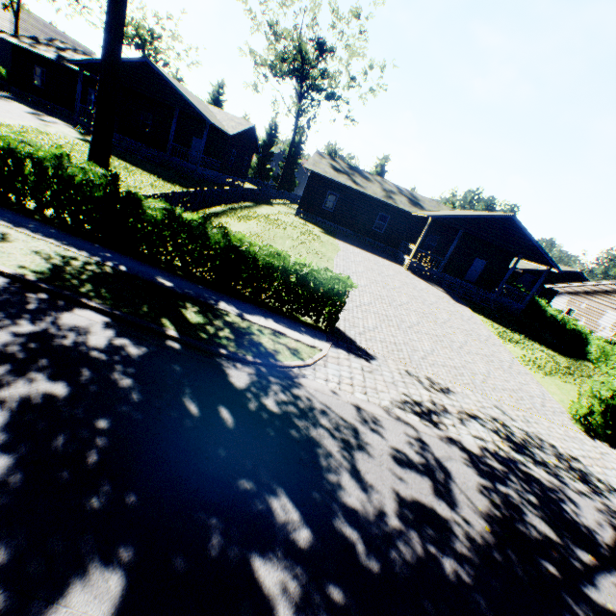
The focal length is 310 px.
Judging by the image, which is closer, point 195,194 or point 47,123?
point 195,194

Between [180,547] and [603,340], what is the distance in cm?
2885

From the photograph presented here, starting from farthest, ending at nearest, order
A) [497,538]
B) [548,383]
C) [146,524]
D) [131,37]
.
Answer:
[131,37]
[548,383]
[497,538]
[146,524]

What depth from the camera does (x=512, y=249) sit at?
921 inches

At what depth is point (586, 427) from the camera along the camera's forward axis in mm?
10883

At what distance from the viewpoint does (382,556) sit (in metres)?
4.07

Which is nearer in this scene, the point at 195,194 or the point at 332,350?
the point at 332,350

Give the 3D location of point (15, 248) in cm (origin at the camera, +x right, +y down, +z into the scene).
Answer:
(-702, -142, 741)

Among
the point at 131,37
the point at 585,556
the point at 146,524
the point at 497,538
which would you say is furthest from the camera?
the point at 131,37

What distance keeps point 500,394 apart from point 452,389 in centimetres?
259

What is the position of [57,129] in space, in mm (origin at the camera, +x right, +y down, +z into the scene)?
(-17617, -12545, 21641)

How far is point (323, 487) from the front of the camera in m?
4.70

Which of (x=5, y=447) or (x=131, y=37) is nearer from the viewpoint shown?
(x=5, y=447)

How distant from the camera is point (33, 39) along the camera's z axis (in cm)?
2825

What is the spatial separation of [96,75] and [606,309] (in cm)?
4447

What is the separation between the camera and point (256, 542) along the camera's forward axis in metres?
3.65

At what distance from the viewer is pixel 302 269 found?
9.73 m

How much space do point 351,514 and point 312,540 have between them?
31.5 inches

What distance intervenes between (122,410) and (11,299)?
3601 millimetres

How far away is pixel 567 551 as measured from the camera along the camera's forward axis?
5.43 metres

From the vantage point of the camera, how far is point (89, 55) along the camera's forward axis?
30.8 metres

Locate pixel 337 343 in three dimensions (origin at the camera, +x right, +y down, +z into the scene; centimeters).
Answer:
(93, 112, 978)

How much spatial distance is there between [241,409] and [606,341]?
2739 cm
